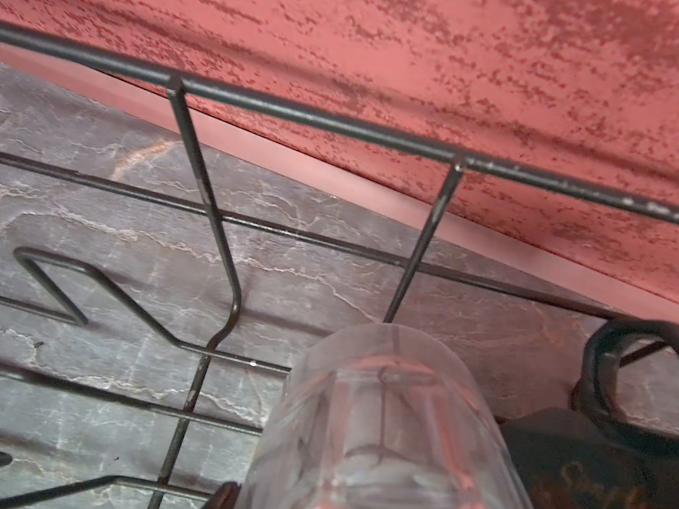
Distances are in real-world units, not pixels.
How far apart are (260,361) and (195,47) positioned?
0.159m

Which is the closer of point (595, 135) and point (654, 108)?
point (654, 108)

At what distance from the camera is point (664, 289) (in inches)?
9.01

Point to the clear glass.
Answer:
(370, 425)

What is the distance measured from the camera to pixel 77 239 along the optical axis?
0.708ft

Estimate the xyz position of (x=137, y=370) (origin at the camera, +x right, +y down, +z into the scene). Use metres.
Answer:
(-0.093, 0.051, 0.191)

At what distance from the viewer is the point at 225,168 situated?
0.238 m

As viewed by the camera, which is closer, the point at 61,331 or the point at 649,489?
the point at 649,489

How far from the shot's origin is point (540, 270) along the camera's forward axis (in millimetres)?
228

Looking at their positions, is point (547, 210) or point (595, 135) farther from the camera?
point (547, 210)

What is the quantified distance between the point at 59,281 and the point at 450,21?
0.686ft

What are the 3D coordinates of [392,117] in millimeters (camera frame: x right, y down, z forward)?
(28, -66, 207)

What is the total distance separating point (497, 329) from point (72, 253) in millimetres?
224

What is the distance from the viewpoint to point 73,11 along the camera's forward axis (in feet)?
0.795

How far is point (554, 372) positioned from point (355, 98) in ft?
0.570

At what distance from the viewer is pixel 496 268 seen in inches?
8.82

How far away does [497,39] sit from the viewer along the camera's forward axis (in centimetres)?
15.2

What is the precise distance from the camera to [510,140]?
0.189m
